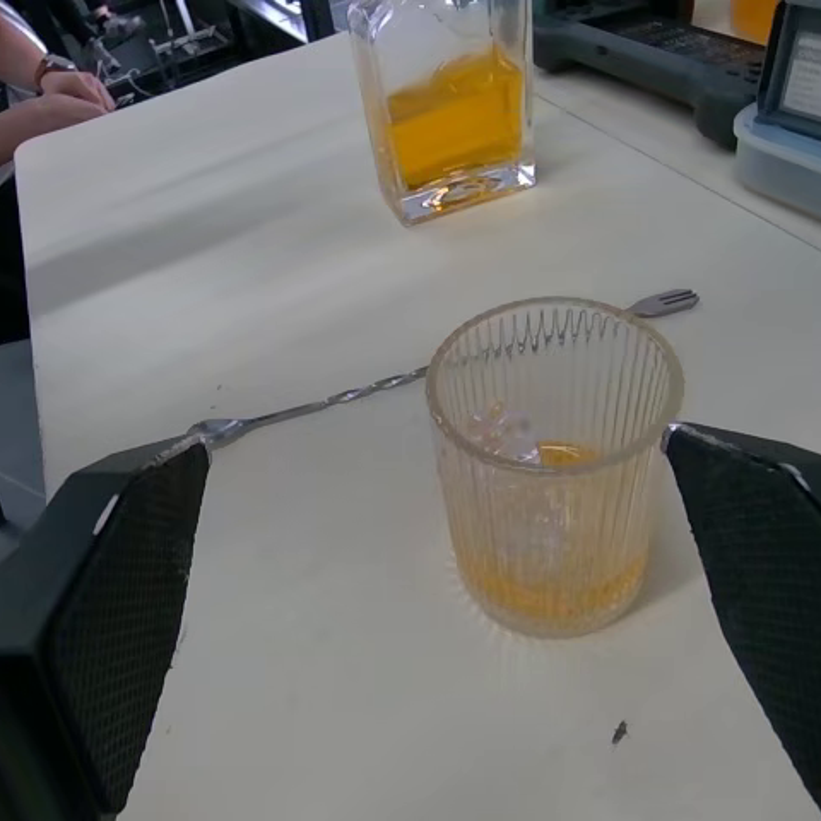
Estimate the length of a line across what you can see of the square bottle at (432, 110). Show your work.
Actual size ≈ 9.5 cm
Edge pixels: (366, 113), (530, 106)
Size in the image = √((530 − 366)² + (113 − 106)²) = 164 px
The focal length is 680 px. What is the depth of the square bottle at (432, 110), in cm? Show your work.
Depth = focal length × actual size / size in the image = 680 × 9.5 / 164 = 39.4 cm
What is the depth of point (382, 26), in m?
0.35
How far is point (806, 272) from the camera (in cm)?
32.7
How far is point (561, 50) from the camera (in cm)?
49.6
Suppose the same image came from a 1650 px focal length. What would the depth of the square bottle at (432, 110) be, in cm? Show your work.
Depth = focal length × actual size / size in the image = 1650 × 9.5 / 164 = 95.6 cm
